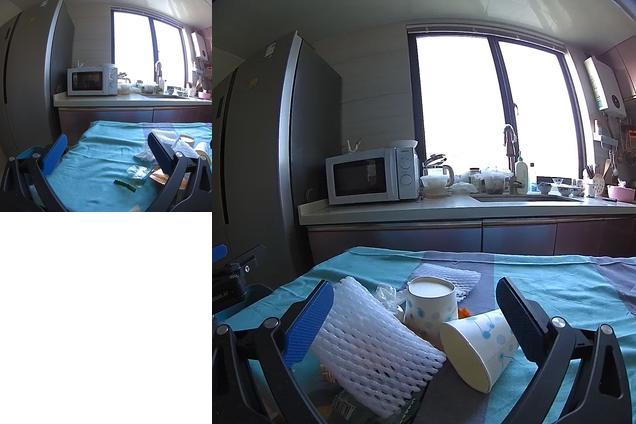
Guess how far the tipped dotted paper cup at pixel (x=481, y=346) is from the lens. (Unit: centimeters)
=> About 14.5cm.
I need to know if the surface at (x=335, y=177) is closer than 40cm to the camera. Yes or no?
=> No.
How far is the upright dotted paper cup at pixel (x=432, y=307) from me, looking through this camera in centimeters?
=> About 18.7cm.
If you measured from the camera, would the surface at (x=419, y=311) or the surface at (x=548, y=192) be closer?
=> The surface at (x=419, y=311).
